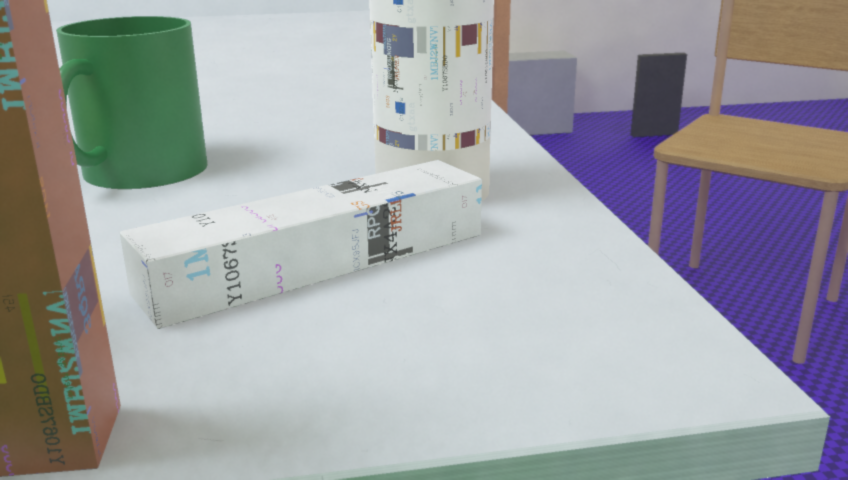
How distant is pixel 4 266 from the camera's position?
0.264 m

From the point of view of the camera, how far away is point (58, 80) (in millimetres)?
278

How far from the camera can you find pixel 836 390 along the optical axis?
187.6 centimetres

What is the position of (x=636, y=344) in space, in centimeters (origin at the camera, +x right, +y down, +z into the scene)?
(9.5, 4.7, 37.5)

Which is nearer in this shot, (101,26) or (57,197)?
(57,197)

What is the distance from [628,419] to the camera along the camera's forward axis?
323mm

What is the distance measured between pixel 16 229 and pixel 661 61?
3.593 meters

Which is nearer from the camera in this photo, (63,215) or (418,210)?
(63,215)

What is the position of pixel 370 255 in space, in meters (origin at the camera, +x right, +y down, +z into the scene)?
(-0.029, 0.008, 0.448)

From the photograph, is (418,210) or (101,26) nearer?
(418,210)

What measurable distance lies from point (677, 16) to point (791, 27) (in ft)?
6.472

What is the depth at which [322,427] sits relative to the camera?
320mm

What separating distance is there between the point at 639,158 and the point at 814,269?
159.2 cm

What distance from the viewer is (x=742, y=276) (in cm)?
241.2

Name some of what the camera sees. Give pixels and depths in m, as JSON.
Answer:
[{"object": "box", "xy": [296, 239], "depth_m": 0.418}]

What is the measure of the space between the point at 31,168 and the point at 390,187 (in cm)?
23.3

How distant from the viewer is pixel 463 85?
1.638 ft

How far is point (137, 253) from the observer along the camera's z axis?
1.274 ft
